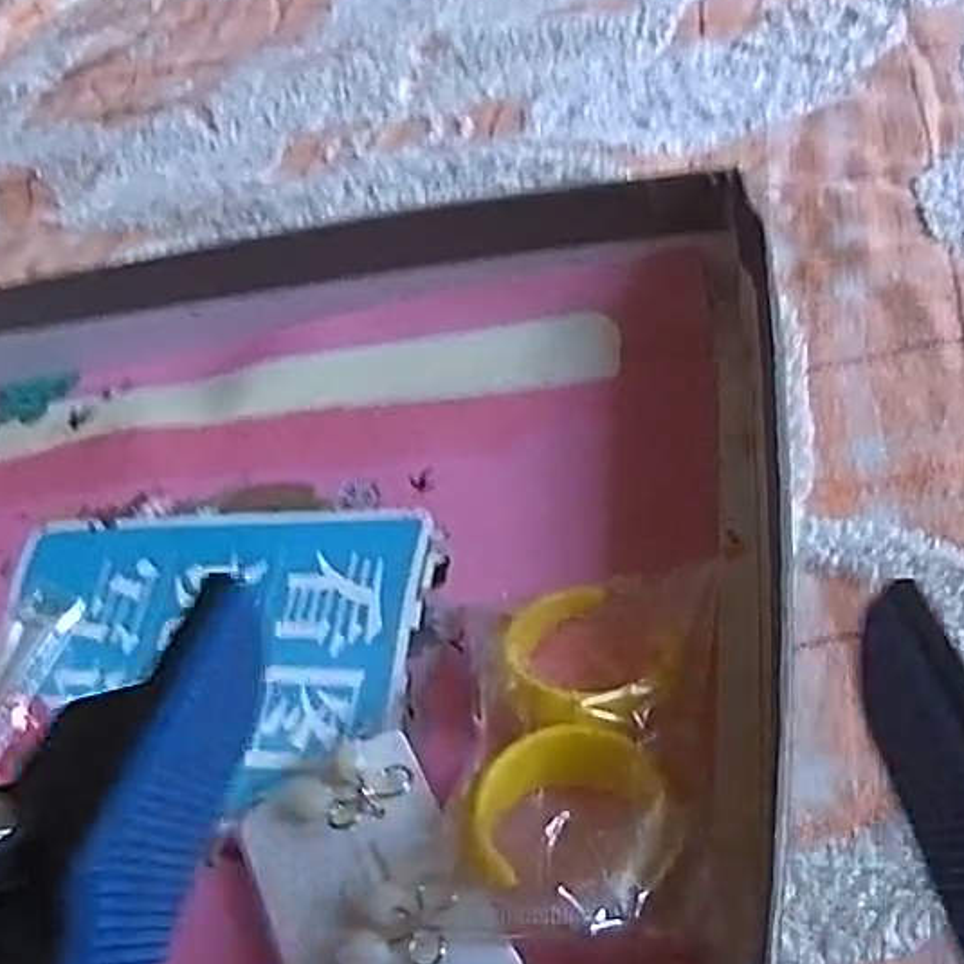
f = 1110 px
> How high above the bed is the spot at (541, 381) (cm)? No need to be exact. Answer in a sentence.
Its height is 0cm.
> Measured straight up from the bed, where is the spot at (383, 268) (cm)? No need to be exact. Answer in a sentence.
Its height is 2cm.
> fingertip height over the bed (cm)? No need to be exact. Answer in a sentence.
The tips are 8cm up.
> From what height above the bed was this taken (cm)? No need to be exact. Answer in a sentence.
It's 19cm up.
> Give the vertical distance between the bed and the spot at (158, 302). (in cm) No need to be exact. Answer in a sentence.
Its height is 2cm.
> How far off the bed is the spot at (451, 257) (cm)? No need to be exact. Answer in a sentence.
Its height is 2cm.
